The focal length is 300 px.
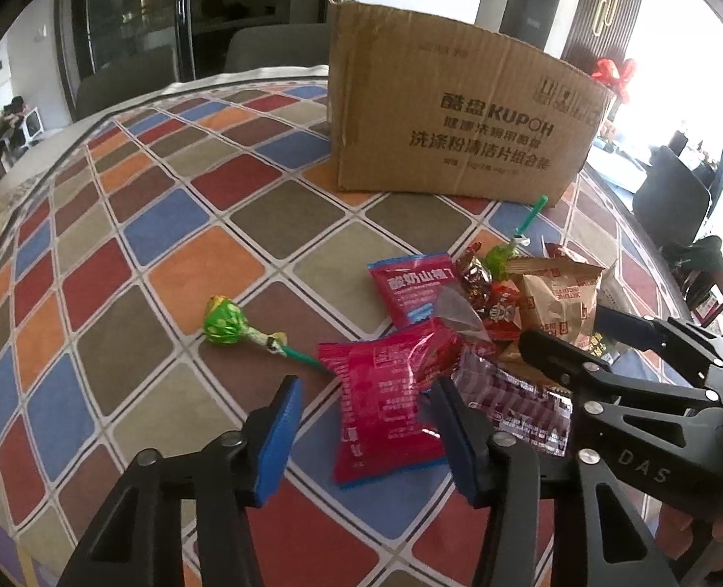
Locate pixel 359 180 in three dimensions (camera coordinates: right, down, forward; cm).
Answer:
(-0.2, -8.8, 22.3)

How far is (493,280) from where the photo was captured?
18.0 centimetres

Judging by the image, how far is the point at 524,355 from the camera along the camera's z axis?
0.132m

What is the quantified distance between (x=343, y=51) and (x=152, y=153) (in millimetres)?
272

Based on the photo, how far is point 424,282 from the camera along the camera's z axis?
169 mm

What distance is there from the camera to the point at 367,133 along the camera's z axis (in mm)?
187

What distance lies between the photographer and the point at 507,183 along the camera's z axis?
9.21 inches

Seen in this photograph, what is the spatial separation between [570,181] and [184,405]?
0.355 metres

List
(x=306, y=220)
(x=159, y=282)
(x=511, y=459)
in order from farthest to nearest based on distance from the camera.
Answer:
(x=306, y=220), (x=159, y=282), (x=511, y=459)

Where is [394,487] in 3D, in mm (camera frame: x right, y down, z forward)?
(15, 90, 118)

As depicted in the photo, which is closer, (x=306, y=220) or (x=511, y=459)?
(x=511, y=459)

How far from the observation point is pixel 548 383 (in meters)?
0.146

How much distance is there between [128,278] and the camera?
0.169m

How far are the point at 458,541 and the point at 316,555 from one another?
0.221ft

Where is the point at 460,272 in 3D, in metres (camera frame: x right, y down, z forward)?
(0.062, -0.013, 0.182)

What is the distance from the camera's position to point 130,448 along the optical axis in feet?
0.355

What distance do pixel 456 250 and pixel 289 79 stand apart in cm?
48.5

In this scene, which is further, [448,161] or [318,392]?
[448,161]

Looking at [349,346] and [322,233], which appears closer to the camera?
[349,346]

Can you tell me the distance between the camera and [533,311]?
0.143 metres

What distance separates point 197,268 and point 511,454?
0.196m

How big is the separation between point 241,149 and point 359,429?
287 mm

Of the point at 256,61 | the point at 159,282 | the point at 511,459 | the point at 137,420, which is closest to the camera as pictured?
the point at 511,459
